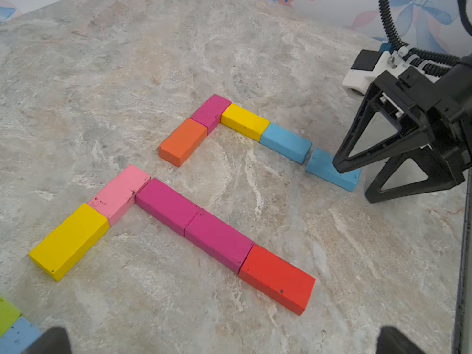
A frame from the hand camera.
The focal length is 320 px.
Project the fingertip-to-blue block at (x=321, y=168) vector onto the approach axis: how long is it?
26.2 centimeters.
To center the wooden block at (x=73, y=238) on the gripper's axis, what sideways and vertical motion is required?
13.1 centimeters to the left and 9.8 centimeters down.
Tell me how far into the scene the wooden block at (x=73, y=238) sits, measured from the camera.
27.9 centimeters.
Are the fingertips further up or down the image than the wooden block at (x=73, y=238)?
Down.
